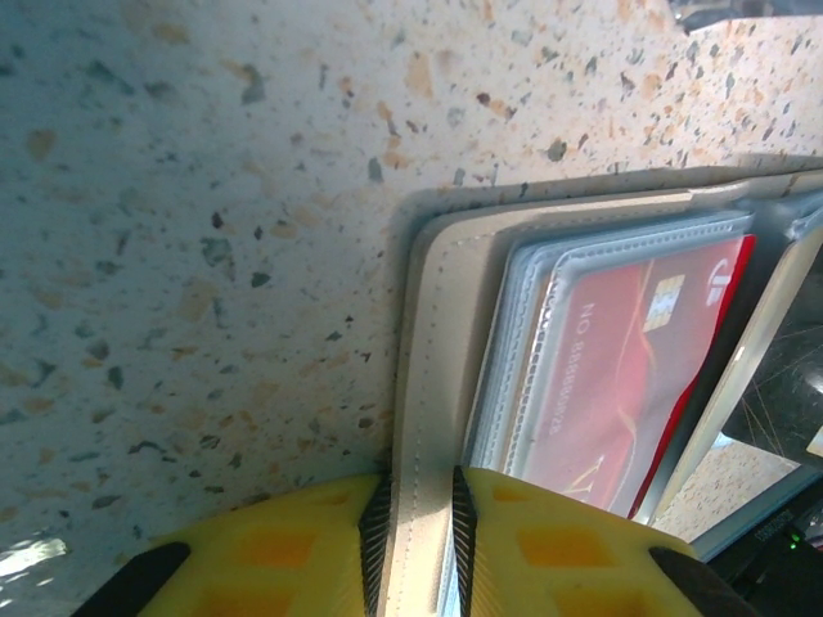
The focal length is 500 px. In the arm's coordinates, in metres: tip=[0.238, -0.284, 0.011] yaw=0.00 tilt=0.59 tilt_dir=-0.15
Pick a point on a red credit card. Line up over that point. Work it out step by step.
Red credit card: pixel (641, 320)
Spot straight below the gripper: (418, 491)
Gap right in the image ≈ 0.043 m
Gap up in the image ≈ 0.028 m
Image right, in the arm's axes = (cos(yaw), sin(yaw)) = (cos(0.00), sin(0.00)) = (1.000, 0.000)
Image up, in the arm's axes = (-sin(yaw), cos(yaw)) = (0.000, 1.000)
Move = gap right × image right + gap up × image up = 0.043 × (1.000, 0.000) + 0.028 × (0.000, 1.000) = (0.043, 0.028) m
Target = tip + move = (0.238, -0.284) + (0.043, 0.028) = (0.281, -0.256) m
Length of the move = √(0.043² + 0.028²) = 0.051 m
Lined up to begin with (within 0.02 m)? 0.051 ≥ 0.02, so no
